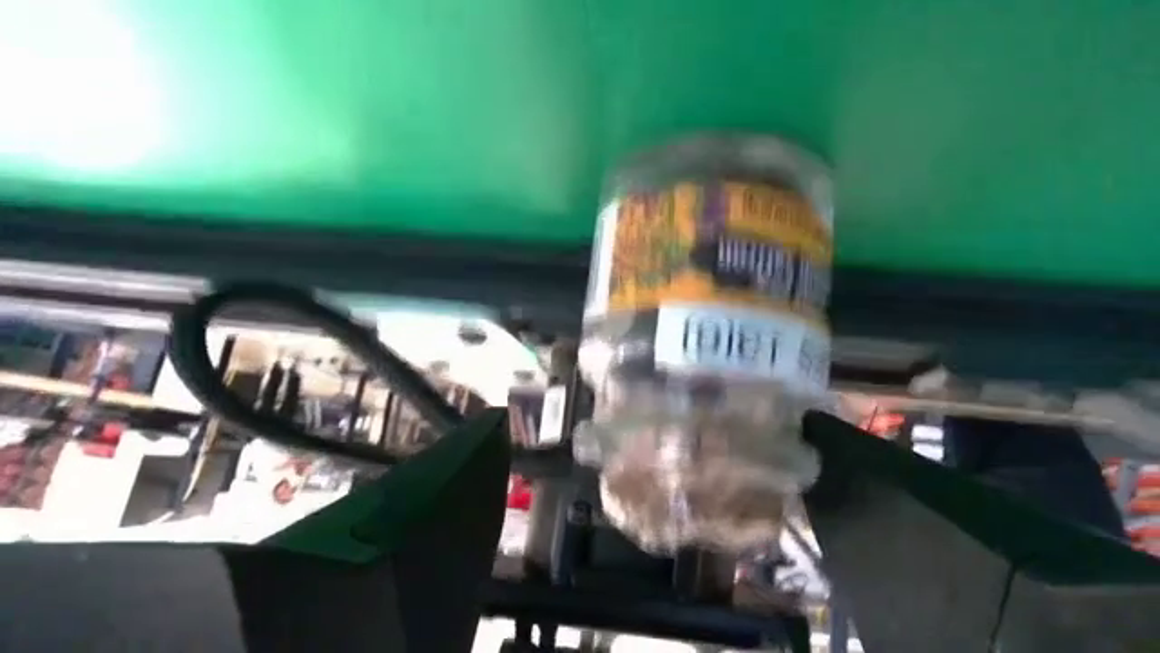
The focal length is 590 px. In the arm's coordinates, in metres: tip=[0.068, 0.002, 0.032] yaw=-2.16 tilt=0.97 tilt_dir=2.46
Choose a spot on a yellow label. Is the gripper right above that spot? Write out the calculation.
Yellow label: pixel (713, 327)
Spot straight below the gripper: (663, 227)
Offset right in the picture ≈ 0.006 m
Offset up in the picture ≈ 0.031 m, after correcting for the viewing angle (in raw pixels, the point is below the landing spot)
Picture right, in the arm's axes = (cos(yaw), sin(yaw)) = (cos(-2.16), sin(-2.16)) = (-0.556, -0.831)
Picture up, in the arm's axes = (-sin(yaw), cos(yaw)) = (0.831, -0.556)
Move = offset right · picture right + offset up · picture up = 0.006 · (-0.556, -0.831) + 0.031 · (0.831, -0.556) = (0.022, -0.022) m
Target = tip + move = (0.068, 0.002) + (0.022, -0.022) = (0.090, -0.020) m
Length of the move = √(0.022² + (-0.022)²) = 0.031 m
Lined up (within 0.02 m)? 0.031 ≥ 0.02, so no
